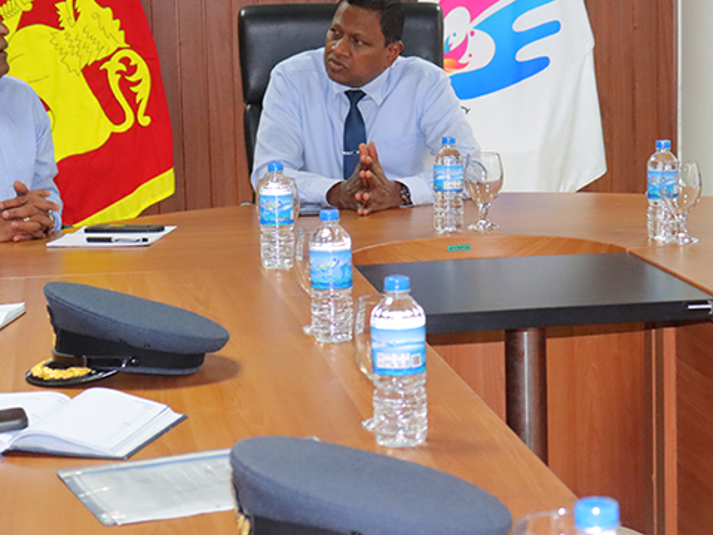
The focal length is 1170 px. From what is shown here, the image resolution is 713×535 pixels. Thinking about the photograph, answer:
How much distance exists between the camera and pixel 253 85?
323 centimetres

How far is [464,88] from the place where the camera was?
168 inches

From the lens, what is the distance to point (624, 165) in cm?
468

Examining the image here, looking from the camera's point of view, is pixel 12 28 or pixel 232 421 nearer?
pixel 232 421

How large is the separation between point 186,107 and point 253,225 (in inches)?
72.1

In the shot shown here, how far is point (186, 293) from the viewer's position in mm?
2029

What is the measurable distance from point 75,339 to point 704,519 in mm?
1216

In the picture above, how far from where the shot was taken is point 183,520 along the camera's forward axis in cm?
108

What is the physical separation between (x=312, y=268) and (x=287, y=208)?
0.56 metres

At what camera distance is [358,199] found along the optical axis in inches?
111

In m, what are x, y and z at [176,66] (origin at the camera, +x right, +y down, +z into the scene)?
(-0.67, -0.75, 4.41)

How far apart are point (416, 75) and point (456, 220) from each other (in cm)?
79

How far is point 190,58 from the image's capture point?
14.5ft

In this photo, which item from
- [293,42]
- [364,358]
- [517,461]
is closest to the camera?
[517,461]

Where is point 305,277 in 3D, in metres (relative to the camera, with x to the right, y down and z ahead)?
(-0.09, 0.02, 2.03)

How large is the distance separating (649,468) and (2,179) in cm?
168

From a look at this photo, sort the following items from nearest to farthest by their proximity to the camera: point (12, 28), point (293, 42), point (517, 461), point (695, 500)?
point (517, 461), point (695, 500), point (293, 42), point (12, 28)

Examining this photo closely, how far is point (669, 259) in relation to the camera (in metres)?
2.11

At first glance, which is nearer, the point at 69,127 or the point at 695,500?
the point at 695,500

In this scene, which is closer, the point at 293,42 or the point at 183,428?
the point at 183,428

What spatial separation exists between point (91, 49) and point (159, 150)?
0.42 m

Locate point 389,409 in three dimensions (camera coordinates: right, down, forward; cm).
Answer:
(4, 16, 131)

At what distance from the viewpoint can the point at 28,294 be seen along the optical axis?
208 cm
